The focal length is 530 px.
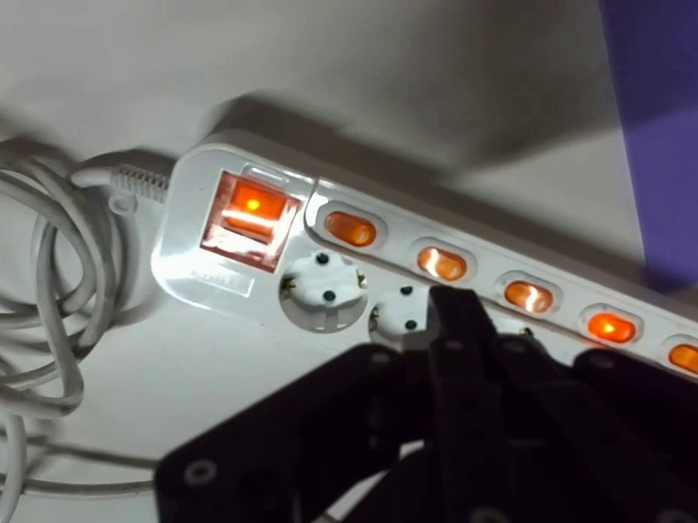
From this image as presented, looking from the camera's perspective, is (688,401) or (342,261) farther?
(342,261)

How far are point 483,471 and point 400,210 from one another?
0.152 meters

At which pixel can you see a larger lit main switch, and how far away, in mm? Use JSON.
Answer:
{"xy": [252, 218], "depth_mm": 221}

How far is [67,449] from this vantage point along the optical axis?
0.318m

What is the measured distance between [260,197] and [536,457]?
0.509ft

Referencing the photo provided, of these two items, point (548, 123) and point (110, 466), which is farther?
point (110, 466)

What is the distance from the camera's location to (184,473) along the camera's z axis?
8.5 cm

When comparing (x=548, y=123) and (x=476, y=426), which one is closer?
(x=476, y=426)

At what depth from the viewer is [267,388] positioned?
11.80 inches

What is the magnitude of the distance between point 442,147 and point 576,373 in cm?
14.9

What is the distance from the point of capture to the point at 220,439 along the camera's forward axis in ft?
0.306

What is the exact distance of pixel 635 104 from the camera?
0.773ft

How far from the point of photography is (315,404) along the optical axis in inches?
4.05

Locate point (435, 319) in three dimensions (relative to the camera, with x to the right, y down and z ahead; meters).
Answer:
(0.025, 0.017, 0.152)

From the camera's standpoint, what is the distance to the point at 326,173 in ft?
0.730

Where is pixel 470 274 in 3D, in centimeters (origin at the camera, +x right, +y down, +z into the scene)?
(5.2, 0.6, 23.0)

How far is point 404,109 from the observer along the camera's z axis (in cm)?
24.1
